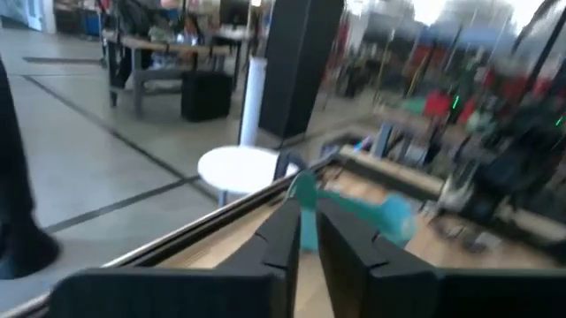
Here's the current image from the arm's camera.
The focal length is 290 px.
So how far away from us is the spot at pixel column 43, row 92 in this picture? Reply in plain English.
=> Approximately 3.57 meters.
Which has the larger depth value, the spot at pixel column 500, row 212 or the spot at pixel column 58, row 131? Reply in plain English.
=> The spot at pixel column 58, row 131 is further.
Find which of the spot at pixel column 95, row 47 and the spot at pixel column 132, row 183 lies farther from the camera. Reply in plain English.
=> The spot at pixel column 95, row 47 is more distant.
